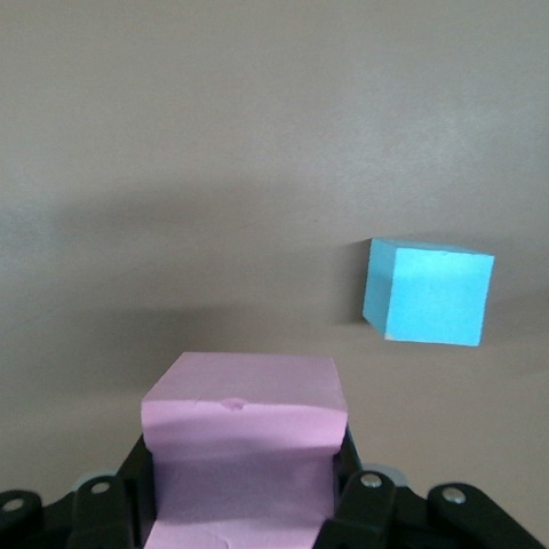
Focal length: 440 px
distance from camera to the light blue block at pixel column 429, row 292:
27.2cm
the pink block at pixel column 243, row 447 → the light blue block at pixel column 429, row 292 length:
18.3cm
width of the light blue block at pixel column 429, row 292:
8.2cm
